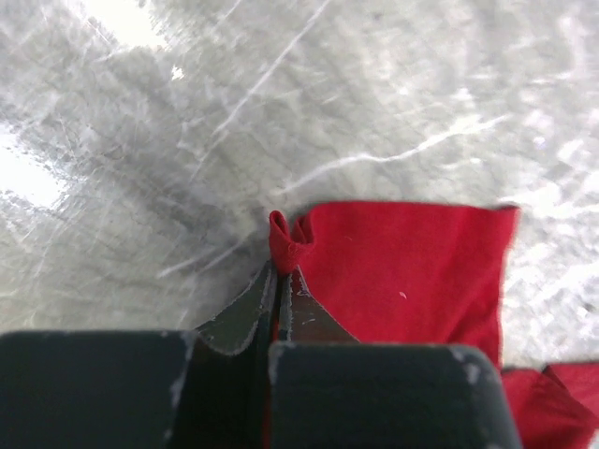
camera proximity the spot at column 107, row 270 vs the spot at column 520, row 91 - the spot at column 107, row 270
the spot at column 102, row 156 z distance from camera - 12.0 centimeters
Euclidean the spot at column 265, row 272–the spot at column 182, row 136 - 5.6 centimeters
